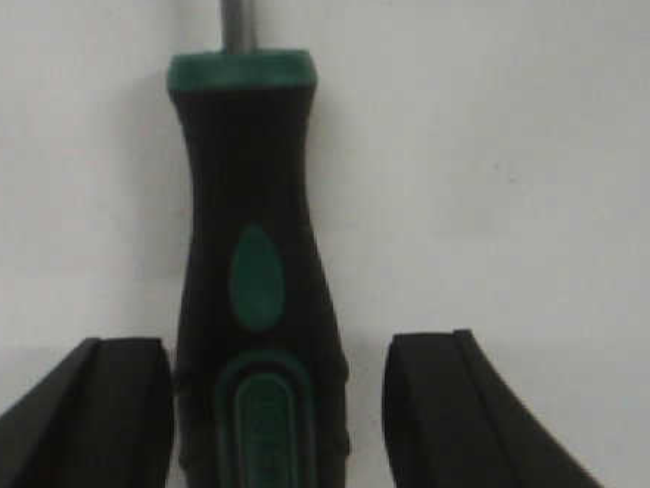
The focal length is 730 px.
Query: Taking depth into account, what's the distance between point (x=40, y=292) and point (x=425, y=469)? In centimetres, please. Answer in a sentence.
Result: I'd say 8 cm.
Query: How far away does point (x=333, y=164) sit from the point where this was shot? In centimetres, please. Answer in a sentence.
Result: It's 13 cm away.
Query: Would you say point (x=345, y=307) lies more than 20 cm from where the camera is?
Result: No
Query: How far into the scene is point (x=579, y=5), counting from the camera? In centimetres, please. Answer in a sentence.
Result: It's roughly 12 cm from the lens.
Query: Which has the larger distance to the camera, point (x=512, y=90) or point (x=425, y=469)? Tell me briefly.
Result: Point (x=512, y=90).
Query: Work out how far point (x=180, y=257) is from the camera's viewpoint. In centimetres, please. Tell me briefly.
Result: Looks like 13 cm.
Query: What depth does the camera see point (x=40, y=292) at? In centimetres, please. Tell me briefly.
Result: 13 cm from the camera.
